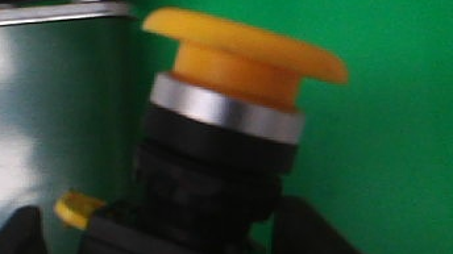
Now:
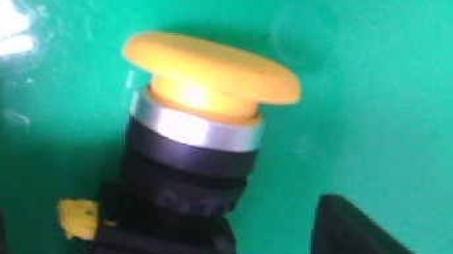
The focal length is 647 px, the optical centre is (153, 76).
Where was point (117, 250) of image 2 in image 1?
moved
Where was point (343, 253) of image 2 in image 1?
on the gripper
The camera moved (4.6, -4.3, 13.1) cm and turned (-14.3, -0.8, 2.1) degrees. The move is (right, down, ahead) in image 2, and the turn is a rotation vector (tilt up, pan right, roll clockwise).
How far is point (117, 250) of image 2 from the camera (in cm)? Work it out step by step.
Same point in image 1: it moved, so can't triangulate
Depth by eye ≈ 13.3 cm
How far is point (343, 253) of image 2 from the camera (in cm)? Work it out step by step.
Same point in image 1: it moves with the camera, so can't triangulate
Depth by eye ≈ 9.9 cm
